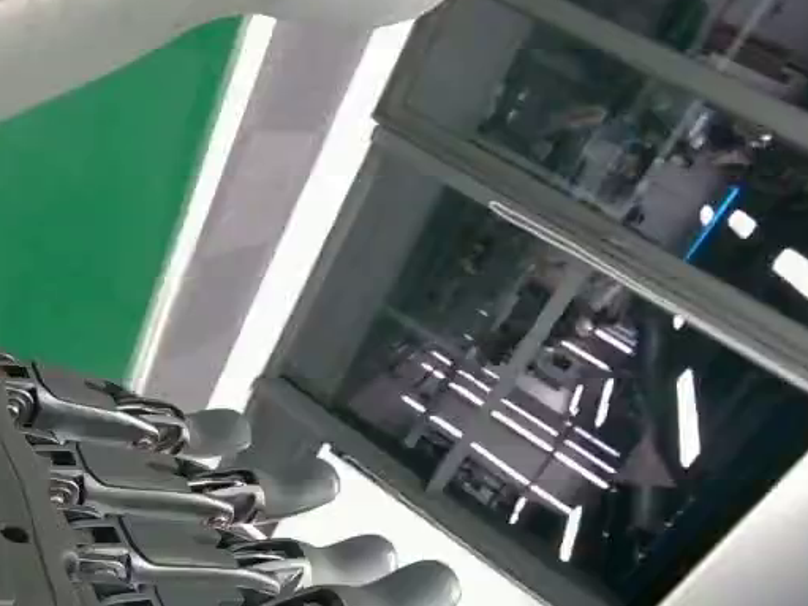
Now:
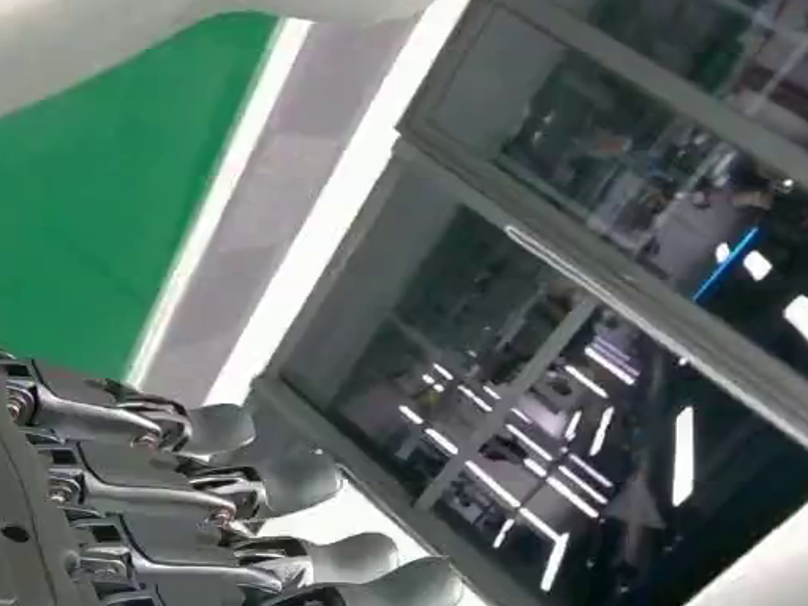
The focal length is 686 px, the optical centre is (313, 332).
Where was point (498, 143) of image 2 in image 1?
[475, 123]
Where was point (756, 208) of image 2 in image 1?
[736, 165]
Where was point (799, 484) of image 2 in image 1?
[803, 431]
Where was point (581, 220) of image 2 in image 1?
[564, 192]
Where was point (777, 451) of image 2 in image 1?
[779, 402]
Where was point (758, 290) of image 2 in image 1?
[745, 246]
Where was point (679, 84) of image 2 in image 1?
[650, 48]
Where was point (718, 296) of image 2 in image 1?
[707, 255]
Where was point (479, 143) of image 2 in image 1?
[456, 124]
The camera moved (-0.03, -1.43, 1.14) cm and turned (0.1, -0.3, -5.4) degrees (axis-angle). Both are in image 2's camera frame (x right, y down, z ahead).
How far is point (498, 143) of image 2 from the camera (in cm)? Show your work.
In image 1: (475, 123)
Lens distortion: small
With the camera's turn undone = (475, 123) rotated by (-0.1, 0.3, 5.4) degrees = (498, 140)
Shift in y = 140 - 143 = -3 px, too small to triangulate
Depth by eye ≈ 301.2 cm
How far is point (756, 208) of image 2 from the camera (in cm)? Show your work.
In image 1: (736, 165)
Lens distortion: small
With the camera's turn undone = (736, 165) rotated by (-0.1, 0.3, 5.4) degrees = (755, 207)
Shift in x = 755 - 756 = -1 px, too small to triangulate
Depth by eye ≈ 261.4 cm
